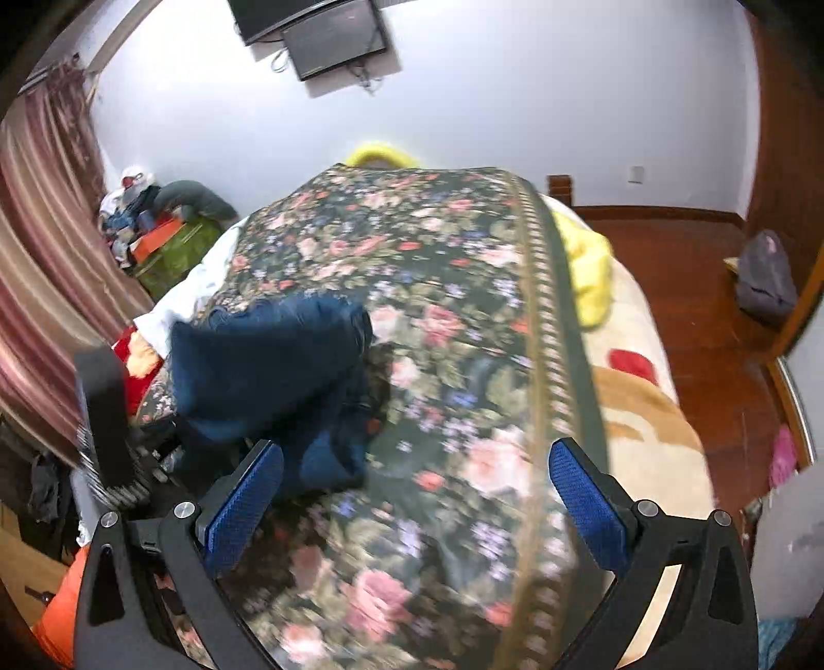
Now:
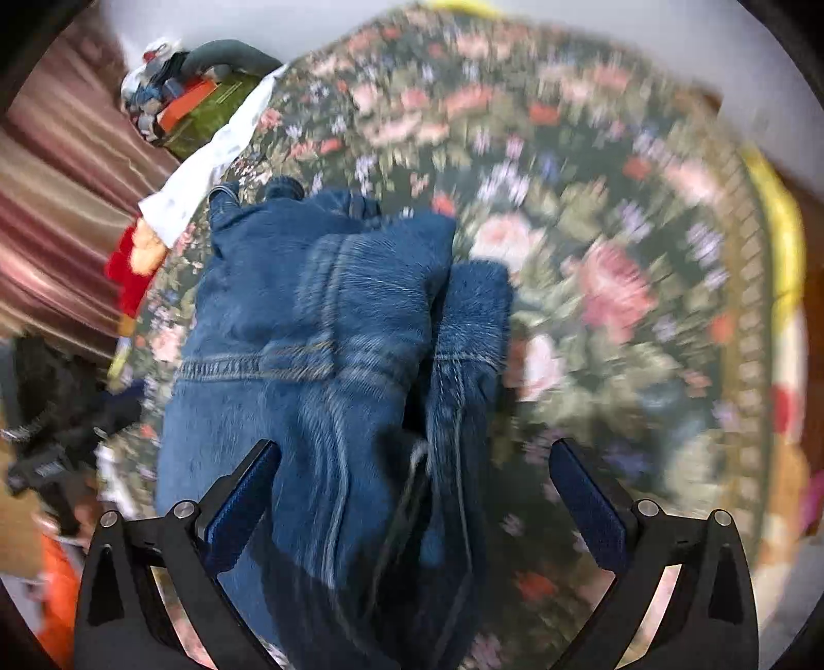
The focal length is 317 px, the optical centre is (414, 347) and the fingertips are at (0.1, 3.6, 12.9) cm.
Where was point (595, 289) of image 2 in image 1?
[431, 328]
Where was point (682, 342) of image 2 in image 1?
[487, 337]
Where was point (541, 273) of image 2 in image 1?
[403, 329]
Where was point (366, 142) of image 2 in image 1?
[310, 280]
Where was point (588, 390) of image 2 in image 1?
[432, 374]
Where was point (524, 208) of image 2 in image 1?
[391, 300]
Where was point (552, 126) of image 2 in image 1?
[415, 249]
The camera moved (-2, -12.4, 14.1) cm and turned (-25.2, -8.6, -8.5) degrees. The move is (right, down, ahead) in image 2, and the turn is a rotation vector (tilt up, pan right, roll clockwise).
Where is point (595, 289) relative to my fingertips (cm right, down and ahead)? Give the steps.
Same point in image 1: (431, 328)
Lens distortion: noticeable, but triangulation still works here
Without the rotation = (431, 328) rotated by (25.2, 8.6, 8.5) degrees = (501, 179)
Shift in y = 179 - 289 = -110 px
Pixels from centre = 179 - 347 = -168 px
Depth = (focal length * move down - pixels from centre * move ahead) / shift = (317 * (-12.4) - (-168) * 14.1) / (-110) = (-3930.8 - (-2368.8)) / (-110) = -1562 / (-110) = 14.2 cm
Right of the camera ≈ 9.3 cm
Down from the camera ≈ -3.0 cm
Offset = (right, down, depth) - fingertips = (9.3, -3.0, 14.2) - (0.1, 3.6, 12.9) = (9.2, -6.6, 1.3) cm
If I closed now, would that point be between the fingertips? no
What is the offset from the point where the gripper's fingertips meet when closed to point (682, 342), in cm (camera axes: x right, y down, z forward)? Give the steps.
Same point in image 1: (487, 337)
Lens distortion: noticeable, but triangulation still works here
Without the rotation = (487, 337) rotated by (25.2, 8.6, 8.5) degrees = (564, 199)
Shift in y = 199 - 342 = -143 px
Pixels from centre = 199 - 347 = -148 px
Depth = (focal length * move down - pixels from centre * move ahead) / shift = (317 * (-12.4) - (-148) * 14.1) / (-143) = (-3930.8 - (-2086.8)) / (-143) = -1844 / (-143) = 12.9 cm
Right of the camera ≈ 14.8 cm
Down from the camera ≈ -0.3 cm
Offset = (right, down, depth) - fingertips = (14.8, -0.3, 12.9) - (0.1, 3.6, 12.9) = (14.7, -3.9, 0.0) cm
If I closed now, would that point be between the fingertips? no
